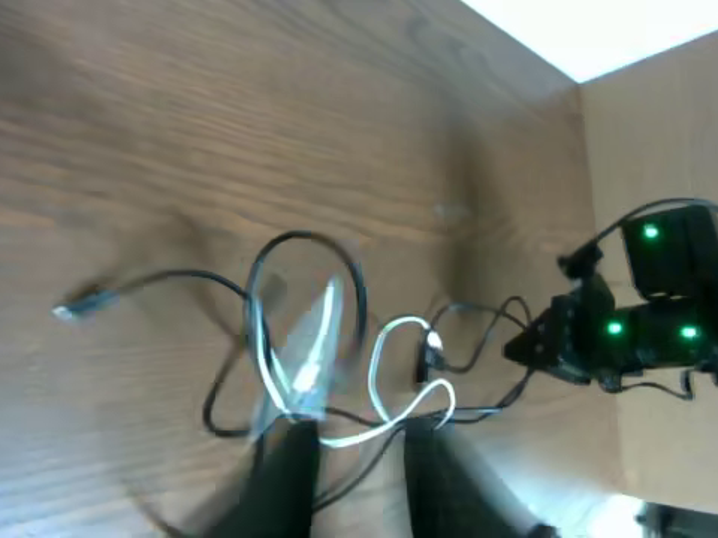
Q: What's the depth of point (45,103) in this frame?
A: about 29.7 cm
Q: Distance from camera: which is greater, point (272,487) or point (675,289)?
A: point (675,289)
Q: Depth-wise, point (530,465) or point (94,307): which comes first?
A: point (94,307)
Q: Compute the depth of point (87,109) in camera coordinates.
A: about 31.4 cm
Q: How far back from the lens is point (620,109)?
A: about 91.3 cm
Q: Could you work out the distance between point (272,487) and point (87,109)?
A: about 32.7 cm
